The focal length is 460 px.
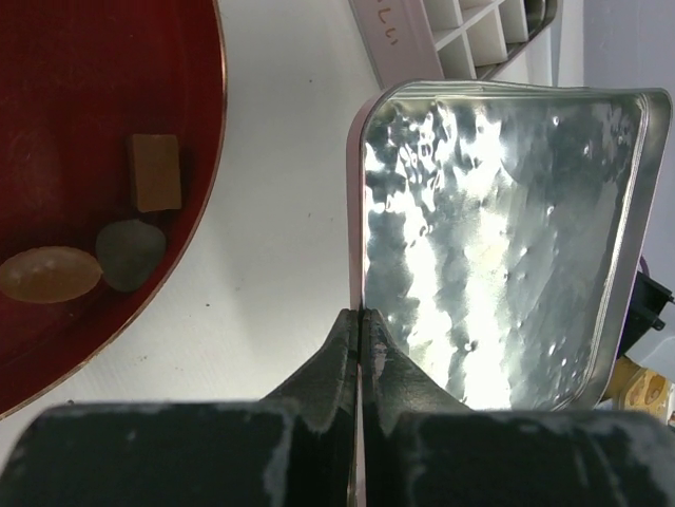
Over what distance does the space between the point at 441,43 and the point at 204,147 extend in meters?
0.17

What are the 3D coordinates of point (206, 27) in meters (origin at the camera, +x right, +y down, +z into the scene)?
(-0.064, -0.110, 0.227)

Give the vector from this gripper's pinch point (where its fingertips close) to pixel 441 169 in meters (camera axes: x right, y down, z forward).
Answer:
(0.027, -0.047, 0.003)

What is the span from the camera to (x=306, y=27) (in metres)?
0.29

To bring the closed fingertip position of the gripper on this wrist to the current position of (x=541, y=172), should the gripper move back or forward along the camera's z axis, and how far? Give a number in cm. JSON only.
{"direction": "forward", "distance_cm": 3.1}

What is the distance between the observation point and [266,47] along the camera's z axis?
0.891ft

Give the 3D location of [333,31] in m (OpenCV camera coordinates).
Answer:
(-0.002, -0.147, 0.301)

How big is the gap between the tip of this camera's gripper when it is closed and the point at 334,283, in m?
0.19

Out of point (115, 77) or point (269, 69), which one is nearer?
point (115, 77)

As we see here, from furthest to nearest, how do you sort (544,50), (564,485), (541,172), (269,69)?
(544,50), (269,69), (541,172), (564,485)

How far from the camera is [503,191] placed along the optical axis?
6.75 inches

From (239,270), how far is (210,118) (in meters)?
0.09

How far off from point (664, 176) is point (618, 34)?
21.6 cm

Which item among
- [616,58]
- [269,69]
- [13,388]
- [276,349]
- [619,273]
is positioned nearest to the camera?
[13,388]

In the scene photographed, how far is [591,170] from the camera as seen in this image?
19.7cm

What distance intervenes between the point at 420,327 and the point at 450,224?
0.04m

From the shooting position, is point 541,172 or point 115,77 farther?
point 115,77

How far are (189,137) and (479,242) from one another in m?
0.16

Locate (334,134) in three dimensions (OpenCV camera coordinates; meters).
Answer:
(-0.001, -0.082, 0.317)

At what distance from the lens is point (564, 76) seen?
544 millimetres

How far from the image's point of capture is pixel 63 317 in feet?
0.73

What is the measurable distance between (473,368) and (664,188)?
25.35 inches

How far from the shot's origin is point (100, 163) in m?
0.22

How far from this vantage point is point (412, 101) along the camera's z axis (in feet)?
0.45

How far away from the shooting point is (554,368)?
227 mm

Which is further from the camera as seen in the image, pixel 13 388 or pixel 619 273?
pixel 619 273

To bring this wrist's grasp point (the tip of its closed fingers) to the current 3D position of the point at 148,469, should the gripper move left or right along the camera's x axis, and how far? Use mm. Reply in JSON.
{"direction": "left", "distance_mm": 21}
